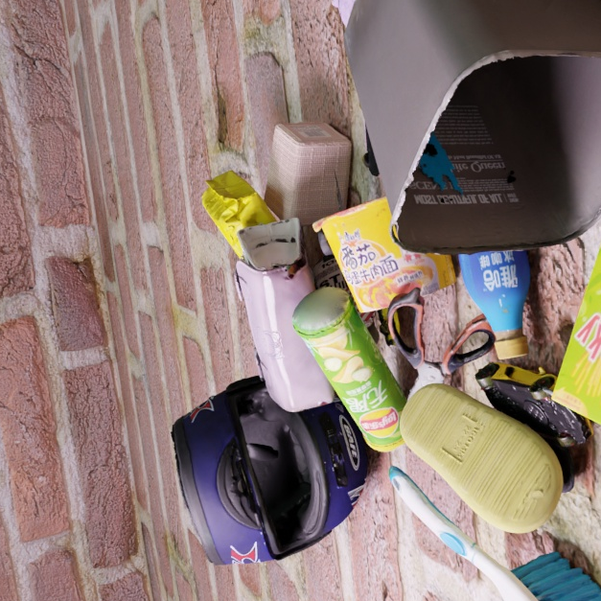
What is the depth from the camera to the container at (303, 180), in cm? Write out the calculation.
Edge pixels: (308, 122), (308, 226)
Physical size parallel to the image plane ~ 13.5 cm
Size in pixels = 226 - 122 = 104 px
Focal length ~ 880 px
Depth = focal length * physical size / size in pixels = 880 * 13.5 / 104 = 114.2 cm
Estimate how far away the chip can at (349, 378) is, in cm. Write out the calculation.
Edge pixels: (311, 292), (397, 448)
Physical size parallel to the image plane ~ 20.4 cm
Size in pixels = sqrt((397 - 311)**2 + (448 - 292)**2) = 178 px
Depth = focal length * physical size / size in pixels = 880 * 20.4 / 178 = 100.9 cm
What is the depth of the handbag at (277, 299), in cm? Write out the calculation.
Edge pixels: (260, 224), (307, 409)
Physical size parallel to the image plane ~ 23.4 cm
Size in pixels = sqrt((307 - 260)**2 + (409 - 224)**2) = 191 px
Depth = focal length * physical size / size in pixels = 880 * 23.4 / 191 = 107.8 cm
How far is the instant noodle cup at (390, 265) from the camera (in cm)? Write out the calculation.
Edge pixels: (373, 199), (427, 294)
Physical size parallel to the image plane ~ 11.6 cm
Size in pixels = sqrt((427 - 373)**2 + (294 - 199)**2) = 109 px
Depth = focal length * physical size / size in pixels = 880 * 11.6 / 109 = 93.7 cm
